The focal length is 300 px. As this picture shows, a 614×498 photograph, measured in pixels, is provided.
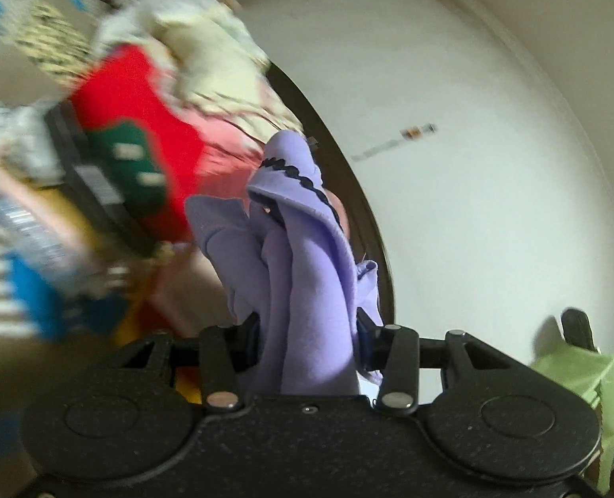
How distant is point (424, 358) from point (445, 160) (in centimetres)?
125.4

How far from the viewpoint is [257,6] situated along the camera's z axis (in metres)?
1.289

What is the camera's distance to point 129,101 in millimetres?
206

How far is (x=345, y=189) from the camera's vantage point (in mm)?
1092

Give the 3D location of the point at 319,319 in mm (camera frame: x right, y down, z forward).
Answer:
(4, 24, 98)

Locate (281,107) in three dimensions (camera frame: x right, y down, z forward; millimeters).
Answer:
(-70, -386, 741)

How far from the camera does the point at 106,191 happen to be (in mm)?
225

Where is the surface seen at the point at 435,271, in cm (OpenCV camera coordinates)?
(50.5, 9.0, 108.9)

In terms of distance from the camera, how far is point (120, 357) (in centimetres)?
7.2

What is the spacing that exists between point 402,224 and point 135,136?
105.0cm

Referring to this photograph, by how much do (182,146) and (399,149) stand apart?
1.031 meters

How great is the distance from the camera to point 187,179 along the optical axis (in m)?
0.323

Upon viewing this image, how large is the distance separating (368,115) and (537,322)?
122.4 cm

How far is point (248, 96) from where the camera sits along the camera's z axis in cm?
60.2

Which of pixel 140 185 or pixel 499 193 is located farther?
pixel 499 193

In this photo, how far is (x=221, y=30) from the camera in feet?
1.987

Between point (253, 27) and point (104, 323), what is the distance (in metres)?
1.626

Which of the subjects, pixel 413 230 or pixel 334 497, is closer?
pixel 334 497

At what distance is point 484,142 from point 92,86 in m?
1.434

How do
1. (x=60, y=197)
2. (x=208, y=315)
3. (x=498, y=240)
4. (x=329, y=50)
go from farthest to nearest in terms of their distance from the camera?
1. (x=329, y=50)
2. (x=498, y=240)
3. (x=208, y=315)
4. (x=60, y=197)

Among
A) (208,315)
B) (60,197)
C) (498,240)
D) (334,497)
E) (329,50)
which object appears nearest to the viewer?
(334,497)

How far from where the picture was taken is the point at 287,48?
48.75 inches

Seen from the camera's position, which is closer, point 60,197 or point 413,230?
point 60,197
